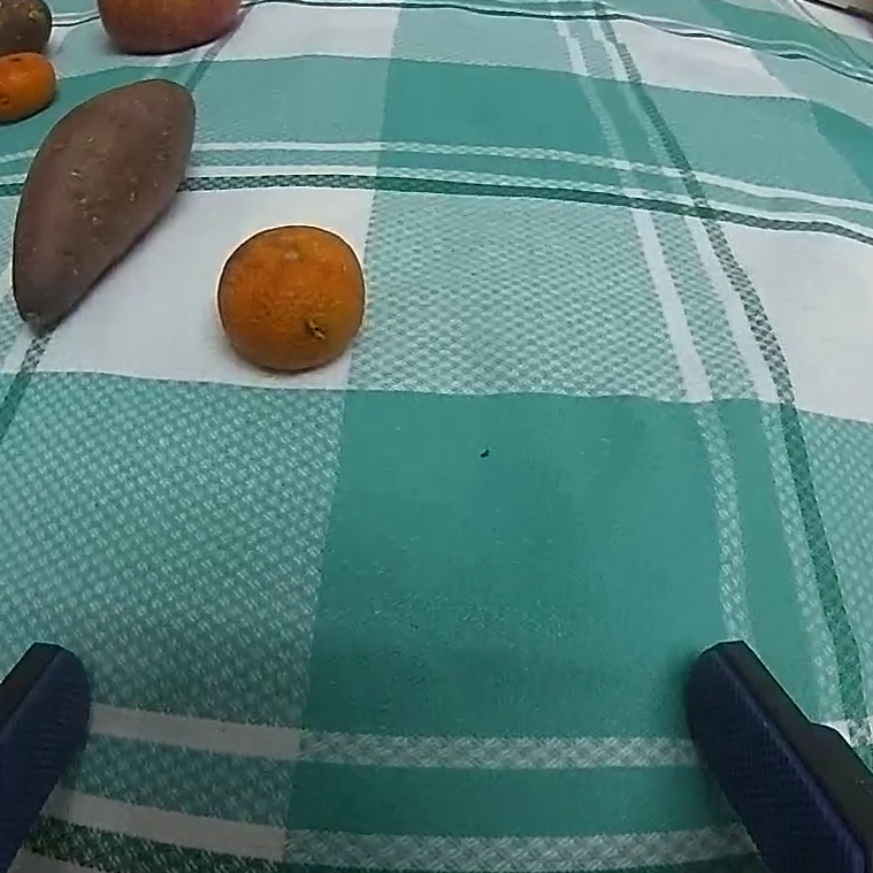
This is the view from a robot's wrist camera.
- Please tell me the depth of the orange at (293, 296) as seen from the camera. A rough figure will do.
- Depth: 6 inches.
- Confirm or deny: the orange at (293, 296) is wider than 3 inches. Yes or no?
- no
